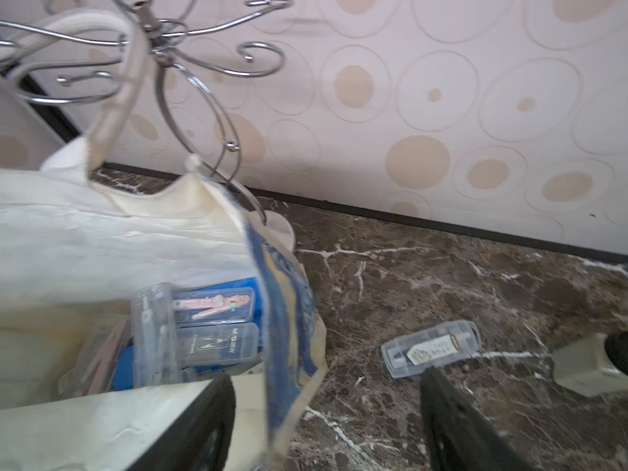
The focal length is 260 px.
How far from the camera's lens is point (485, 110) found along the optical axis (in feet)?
1.117

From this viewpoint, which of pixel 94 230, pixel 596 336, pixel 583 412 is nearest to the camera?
pixel 94 230

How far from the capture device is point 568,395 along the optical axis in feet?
1.052

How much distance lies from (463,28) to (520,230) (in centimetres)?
34.4

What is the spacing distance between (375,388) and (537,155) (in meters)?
0.380

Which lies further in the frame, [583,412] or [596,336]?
[583,412]

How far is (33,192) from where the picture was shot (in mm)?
188

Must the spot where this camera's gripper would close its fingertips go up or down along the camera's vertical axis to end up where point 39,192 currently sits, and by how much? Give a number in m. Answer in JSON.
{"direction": "up", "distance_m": 0.078}

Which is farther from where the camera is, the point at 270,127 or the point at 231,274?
the point at 270,127

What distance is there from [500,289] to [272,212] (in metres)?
0.405

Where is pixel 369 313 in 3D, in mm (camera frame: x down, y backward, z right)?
(112, -406, 87)

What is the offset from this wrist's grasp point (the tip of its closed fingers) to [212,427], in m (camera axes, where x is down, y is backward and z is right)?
(0.004, 0.014, -0.035)

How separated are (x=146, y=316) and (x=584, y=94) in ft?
1.933

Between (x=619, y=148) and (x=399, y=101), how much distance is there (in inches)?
11.27

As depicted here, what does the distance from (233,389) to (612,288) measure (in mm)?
568

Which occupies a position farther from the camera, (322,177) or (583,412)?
(322,177)

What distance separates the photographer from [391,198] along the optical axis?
51.0cm

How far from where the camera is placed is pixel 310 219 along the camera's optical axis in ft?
1.691

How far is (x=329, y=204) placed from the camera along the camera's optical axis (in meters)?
0.548

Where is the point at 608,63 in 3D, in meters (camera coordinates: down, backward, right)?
(-0.172, -0.266, 0.316)

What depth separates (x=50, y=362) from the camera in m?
0.351

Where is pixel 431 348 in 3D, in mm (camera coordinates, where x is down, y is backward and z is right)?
(142, -351, 159)

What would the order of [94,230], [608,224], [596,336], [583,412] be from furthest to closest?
[608,224] → [583,412] → [596,336] → [94,230]

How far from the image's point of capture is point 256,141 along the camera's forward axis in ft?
1.661

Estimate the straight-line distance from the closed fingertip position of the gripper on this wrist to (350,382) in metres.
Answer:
0.297

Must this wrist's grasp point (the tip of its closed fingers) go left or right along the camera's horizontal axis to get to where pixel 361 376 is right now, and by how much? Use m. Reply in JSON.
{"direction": "right", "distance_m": 0.061}

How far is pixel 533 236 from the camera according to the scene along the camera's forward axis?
0.463 m
